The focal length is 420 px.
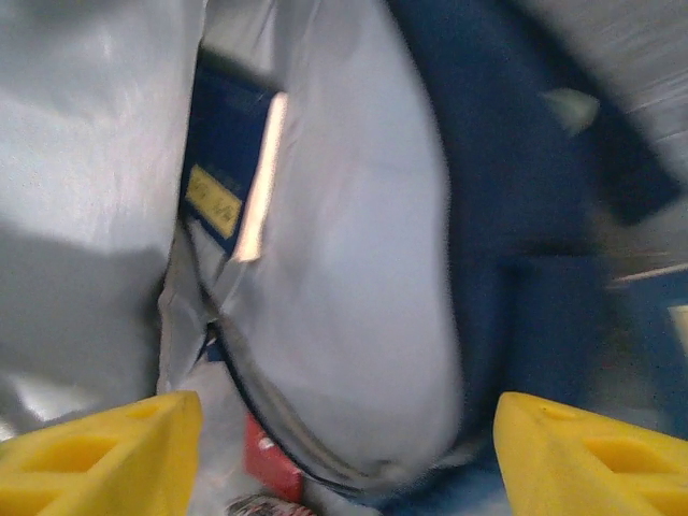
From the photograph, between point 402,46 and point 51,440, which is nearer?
point 51,440

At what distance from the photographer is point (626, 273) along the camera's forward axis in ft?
0.550

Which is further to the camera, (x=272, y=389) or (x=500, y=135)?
(x=272, y=389)

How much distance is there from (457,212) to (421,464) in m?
0.111

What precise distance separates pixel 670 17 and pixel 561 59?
3.8 cm

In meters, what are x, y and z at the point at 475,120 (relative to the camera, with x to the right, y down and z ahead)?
(0.051, -0.053, 0.166)

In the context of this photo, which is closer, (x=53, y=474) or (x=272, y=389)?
(x=53, y=474)

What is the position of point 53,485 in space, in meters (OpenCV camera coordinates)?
(-0.041, 0.032, 0.057)

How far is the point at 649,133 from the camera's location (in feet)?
0.526

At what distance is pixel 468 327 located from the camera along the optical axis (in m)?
0.162

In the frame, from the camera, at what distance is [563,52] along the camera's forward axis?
18.2 cm

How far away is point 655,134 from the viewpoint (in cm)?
15.9

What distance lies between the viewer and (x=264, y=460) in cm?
35.9

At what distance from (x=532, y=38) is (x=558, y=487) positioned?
0.184 metres

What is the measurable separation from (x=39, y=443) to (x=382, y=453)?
0.534ft

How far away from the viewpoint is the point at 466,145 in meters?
0.167

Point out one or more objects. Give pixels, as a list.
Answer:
- yellow label (213, 201)

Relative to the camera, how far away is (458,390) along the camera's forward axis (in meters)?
0.166
